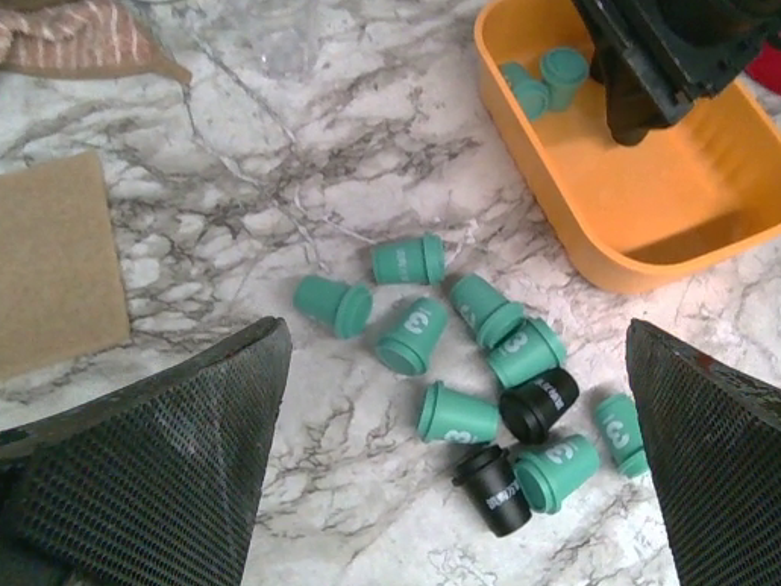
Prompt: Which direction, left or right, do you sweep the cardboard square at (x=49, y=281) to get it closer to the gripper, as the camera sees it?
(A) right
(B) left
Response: A

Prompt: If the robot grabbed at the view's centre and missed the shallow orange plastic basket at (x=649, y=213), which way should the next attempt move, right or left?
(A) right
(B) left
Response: A

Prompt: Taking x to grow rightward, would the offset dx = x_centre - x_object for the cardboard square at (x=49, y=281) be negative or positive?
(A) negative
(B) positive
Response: B

